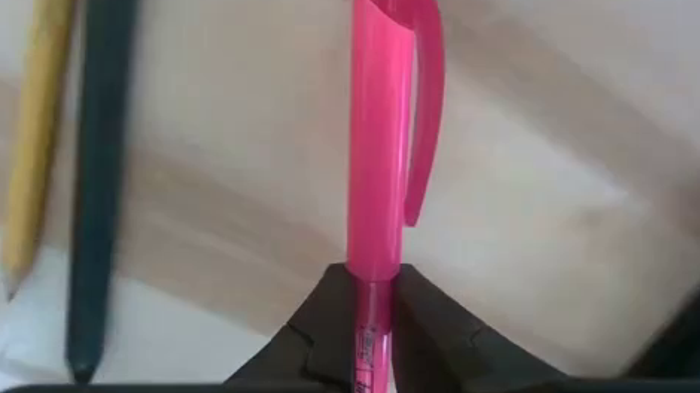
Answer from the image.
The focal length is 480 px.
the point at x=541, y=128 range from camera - 5.4 inches
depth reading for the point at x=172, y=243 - 5.0 inches
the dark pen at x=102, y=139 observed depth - 4.4 inches
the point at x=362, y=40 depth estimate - 3.3 inches
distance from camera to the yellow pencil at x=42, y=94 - 4.2 inches
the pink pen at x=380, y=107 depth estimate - 3.5 inches
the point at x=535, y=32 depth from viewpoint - 5.0 inches
